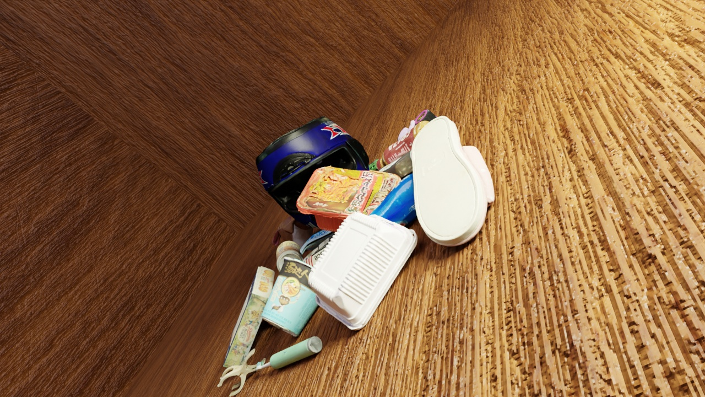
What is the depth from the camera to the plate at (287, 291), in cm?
116.8
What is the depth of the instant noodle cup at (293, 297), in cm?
94.8
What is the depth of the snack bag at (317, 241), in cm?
113.2
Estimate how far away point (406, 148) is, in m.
1.119
